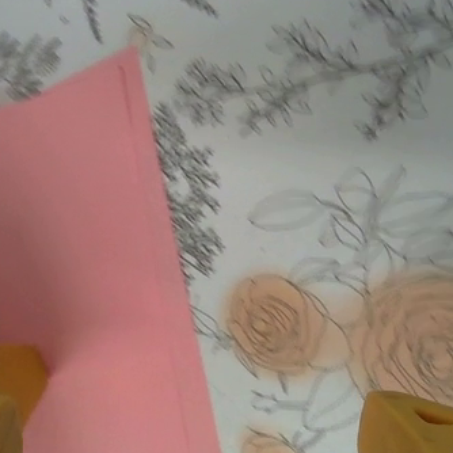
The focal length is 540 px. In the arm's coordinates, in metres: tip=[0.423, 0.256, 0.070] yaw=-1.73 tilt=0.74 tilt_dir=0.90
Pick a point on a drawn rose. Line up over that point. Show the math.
Drawn rose: pixel (449, 338)
Going straight down, the gripper lands at: (320, 342)
Offset right in the image ≈ 0.029 m
Offset up in the image ≈ 0.007 m
Image right, in the arm's axes = (cos(yaw), sin(yaw)) = (cos(-1.73), sin(-1.73)) = (-0.159, -0.987)
Image up, in the arm's axes = (-sin(yaw), cos(yaw)) = (0.987, -0.159)
Move = offset right × image right + offset up × image up = 0.029 × (-0.159, -0.987) + 0.007 × (0.987, -0.159) = (0.002, -0.030) m
Target = tip + move = (0.423, 0.256) + (0.002, -0.030) = (0.425, 0.226) m
Length of the move = √(0.002² + (-0.030)²) = 0.030 m
Lined up before moving (within 0.02 m)? 0.030 ≥ 0.02, so no
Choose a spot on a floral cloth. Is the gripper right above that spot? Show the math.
Floral cloth: pixel (383, 77)
Going straight down, the gripper lands at: (320, 342)
Offset right in the image ≈ 0.013 m
Offset up in the image ≈ 0.063 m
Image right, in the arm's axes = (cos(yaw), sin(yaw)) = (cos(-1.73), sin(-1.73)) = (-0.159, -0.987)
Image up, in the arm's axes = (-sin(yaw), cos(yaw)) = (0.987, -0.159)
Move = offset right × image right + offset up × image up = 0.013 × (-0.159, -0.987) + 0.063 × (0.987, -0.159) = (0.060, -0.023) m
Target = tip + move = (0.423, 0.256) + (0.060, -0.023) = (0.483, 0.233) m
Length of the move = √(0.060² + (-0.023)²) = 0.064 m
Lined up (within 0.02 m)? 0.064 ≥ 0.02, so no
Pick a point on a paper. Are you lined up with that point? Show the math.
Paper: pixel (69, 263)
Going straight down, the gripper lands at: (320, 342)
Offset right in the image ≈ -0.094 m
Offset up in the image ≈ 0.009 m
Image right, in the arm's axes = (cos(yaw), sin(yaw)) = (cos(-1.73), sin(-1.73)) = (-0.159, -0.987)
Image up, in the arm's axes = (-sin(yaw), cos(yaw)) = (0.987, -0.159)
Move = offset right × image right + offset up × image up = -0.094 × (-0.159, -0.987) + 0.009 × (0.987, -0.159) = (0.024, 0.091) m
Target = tip + move = (0.423, 0.256) + (0.024, 0.091) = (0.447, 0.347) m
Length of the move = √(0.024² + 0.091²) = 0.094 m
Lined up (within 0.02 m)? 0.094 ≥ 0.02, so no
